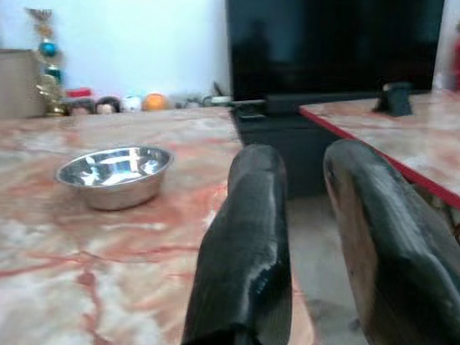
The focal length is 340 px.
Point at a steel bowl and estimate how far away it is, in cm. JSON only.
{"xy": [114, 174], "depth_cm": 46.1}
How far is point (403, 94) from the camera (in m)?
0.823
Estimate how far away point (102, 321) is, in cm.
24.5
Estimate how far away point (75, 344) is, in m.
0.227
